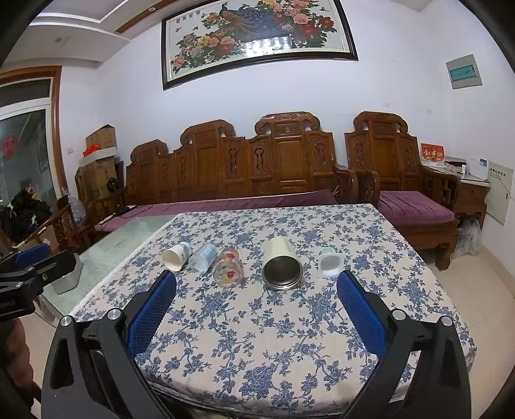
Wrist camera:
Query: Please check if the white paper cup at pixel <175, 256>'s width goes beyond 4 cm.
Result: yep
Query: Work out how far the white paper cup at pixel <175, 256> is from the camera's viewpoint. Give it in cm. Reply in plain English.
Result: Somewhere near 53.0 cm.
